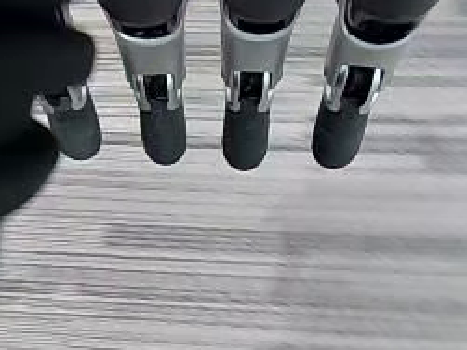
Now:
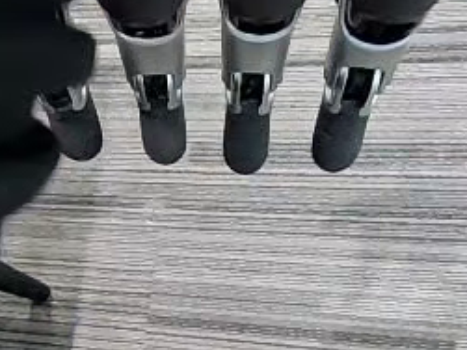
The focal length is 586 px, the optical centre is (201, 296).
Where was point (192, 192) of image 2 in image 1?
[107, 278]
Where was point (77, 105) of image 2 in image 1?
on the gripper
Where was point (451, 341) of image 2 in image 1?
out of view
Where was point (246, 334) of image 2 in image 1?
out of view
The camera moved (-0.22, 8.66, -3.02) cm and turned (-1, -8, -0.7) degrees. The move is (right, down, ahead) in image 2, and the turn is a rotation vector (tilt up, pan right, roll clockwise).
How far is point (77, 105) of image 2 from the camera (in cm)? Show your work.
Match in image 1: it moves with the camera, so can't triangulate
Depth ~ 14.5 cm
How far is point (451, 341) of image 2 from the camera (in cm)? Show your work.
Match in image 1: out of view, so can't triangulate
Depth ~ 57.9 cm
